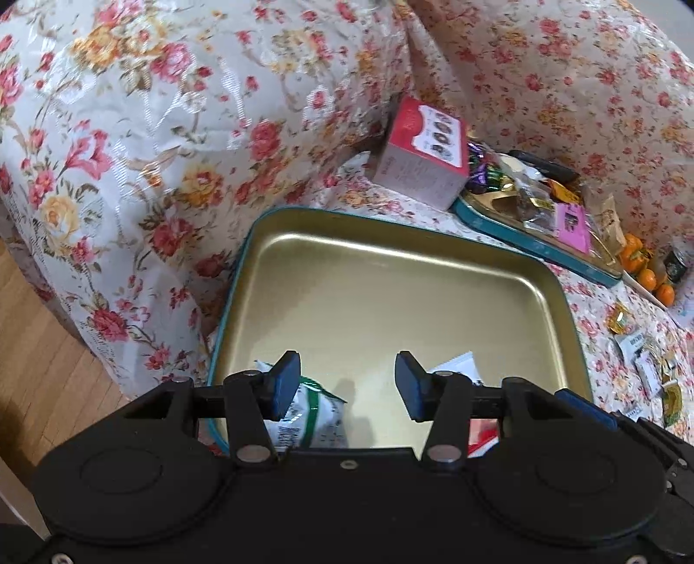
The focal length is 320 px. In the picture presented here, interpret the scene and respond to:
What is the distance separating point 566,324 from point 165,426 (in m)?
0.34

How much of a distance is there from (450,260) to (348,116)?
173mm

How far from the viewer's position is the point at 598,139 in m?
0.35

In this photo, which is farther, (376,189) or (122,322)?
(376,189)

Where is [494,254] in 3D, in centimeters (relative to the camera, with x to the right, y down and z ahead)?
(14.8, -2.9, 30.8)

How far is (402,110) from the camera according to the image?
36.4 centimetres

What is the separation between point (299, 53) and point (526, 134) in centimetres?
41.4

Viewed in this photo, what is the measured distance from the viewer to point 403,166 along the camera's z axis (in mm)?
341

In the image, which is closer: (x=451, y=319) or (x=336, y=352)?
(x=336, y=352)

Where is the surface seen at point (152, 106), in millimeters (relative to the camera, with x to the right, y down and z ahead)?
(-96, -85, 118)

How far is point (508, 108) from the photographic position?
0.40m

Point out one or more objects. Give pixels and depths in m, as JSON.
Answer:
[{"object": "gold tin tray", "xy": [390, 304], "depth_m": 0.275}, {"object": "green-and-white packet", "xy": [318, 417], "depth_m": 0.170}]

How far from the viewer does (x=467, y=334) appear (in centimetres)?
27.3

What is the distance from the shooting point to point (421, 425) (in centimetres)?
21.6

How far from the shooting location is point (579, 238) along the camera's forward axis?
1.186 ft

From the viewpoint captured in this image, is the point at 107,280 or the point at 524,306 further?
the point at 524,306

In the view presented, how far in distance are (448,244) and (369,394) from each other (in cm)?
16.3

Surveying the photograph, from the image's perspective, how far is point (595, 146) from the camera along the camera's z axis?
0.37 metres
